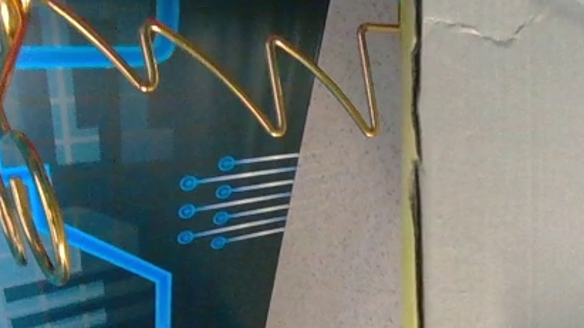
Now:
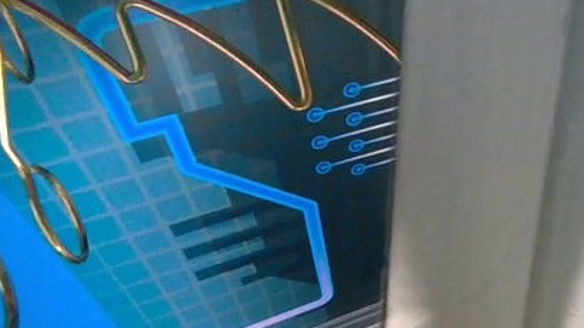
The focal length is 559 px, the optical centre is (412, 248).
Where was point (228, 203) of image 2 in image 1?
[78, 268]
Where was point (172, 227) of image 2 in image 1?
[6, 292]
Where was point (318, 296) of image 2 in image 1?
out of view
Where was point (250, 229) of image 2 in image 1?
[95, 299]
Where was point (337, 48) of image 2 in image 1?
[220, 123]
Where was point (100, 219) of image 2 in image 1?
out of view
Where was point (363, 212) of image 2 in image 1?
[214, 288]
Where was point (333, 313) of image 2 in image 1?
out of view
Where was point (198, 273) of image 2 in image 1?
out of view
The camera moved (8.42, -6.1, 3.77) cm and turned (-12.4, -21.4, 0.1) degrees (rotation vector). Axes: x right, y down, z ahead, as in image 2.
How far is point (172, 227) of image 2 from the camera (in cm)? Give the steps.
Same point in image 1: (6, 292)
Lens distortion: too large to triangulate
Estimated depth ≈ 57.9 cm
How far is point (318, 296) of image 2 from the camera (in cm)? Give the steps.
Same point in image 1: out of view, so can't triangulate
Estimated depth ≈ 79.2 cm
